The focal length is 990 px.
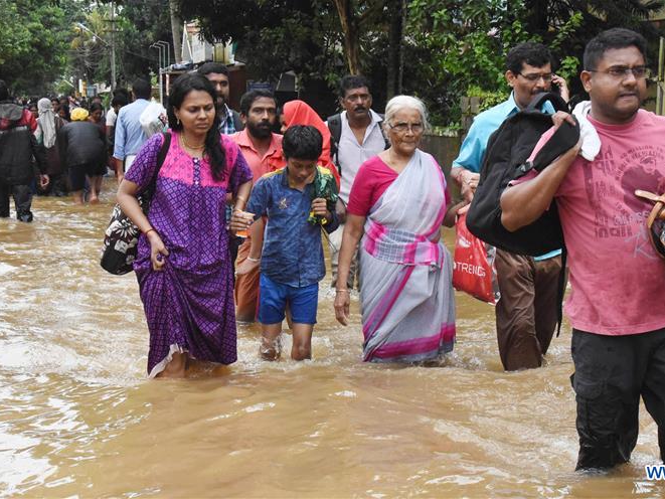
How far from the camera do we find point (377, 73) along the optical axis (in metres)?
18.7

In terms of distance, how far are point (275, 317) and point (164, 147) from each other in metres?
1.32

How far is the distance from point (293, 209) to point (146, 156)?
1.06 m

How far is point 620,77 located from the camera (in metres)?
3.47

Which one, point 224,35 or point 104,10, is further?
point 104,10

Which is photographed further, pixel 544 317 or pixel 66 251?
pixel 66 251

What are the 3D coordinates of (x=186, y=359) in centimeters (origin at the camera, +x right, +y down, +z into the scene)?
(-84, 64, 575)

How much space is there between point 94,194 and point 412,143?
11.6 m

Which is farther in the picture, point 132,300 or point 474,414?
point 132,300

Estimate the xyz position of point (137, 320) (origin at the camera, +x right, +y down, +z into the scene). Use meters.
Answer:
(-1.59, 0.58, 8.11)

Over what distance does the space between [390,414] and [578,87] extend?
8920 millimetres

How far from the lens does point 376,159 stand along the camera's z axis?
5.85 metres

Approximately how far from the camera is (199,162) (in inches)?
217

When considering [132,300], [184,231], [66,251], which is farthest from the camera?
[66,251]

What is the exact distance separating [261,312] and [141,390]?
968 millimetres

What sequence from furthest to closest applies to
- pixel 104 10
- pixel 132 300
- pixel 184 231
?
pixel 104 10
pixel 132 300
pixel 184 231

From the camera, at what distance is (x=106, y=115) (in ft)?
64.6

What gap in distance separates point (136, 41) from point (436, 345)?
5411 cm

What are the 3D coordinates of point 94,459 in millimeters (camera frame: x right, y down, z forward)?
(-1049, 923, 4388)

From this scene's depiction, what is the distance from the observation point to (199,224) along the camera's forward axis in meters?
5.46

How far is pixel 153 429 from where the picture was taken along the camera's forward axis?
4822 millimetres

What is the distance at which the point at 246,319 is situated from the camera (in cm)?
771

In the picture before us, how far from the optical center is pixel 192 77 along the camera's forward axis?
18.1ft
